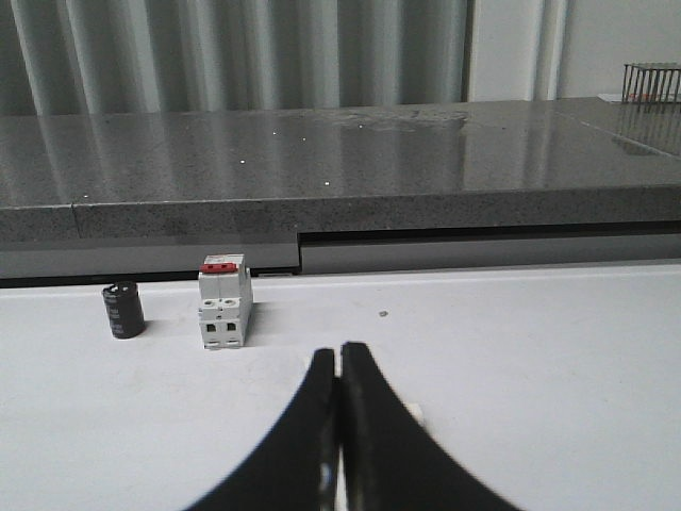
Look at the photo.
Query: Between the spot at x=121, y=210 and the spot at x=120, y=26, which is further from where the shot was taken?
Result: The spot at x=120, y=26.
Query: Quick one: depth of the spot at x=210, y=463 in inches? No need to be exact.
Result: About 14 inches.
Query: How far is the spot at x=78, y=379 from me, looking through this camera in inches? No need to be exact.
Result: About 17 inches.
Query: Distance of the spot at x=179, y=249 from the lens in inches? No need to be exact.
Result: About 23 inches.
